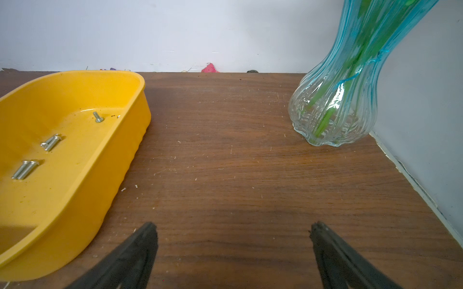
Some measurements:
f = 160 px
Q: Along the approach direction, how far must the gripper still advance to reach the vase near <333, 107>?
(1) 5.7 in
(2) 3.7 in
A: 1
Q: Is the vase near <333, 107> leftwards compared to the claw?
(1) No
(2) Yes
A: 1
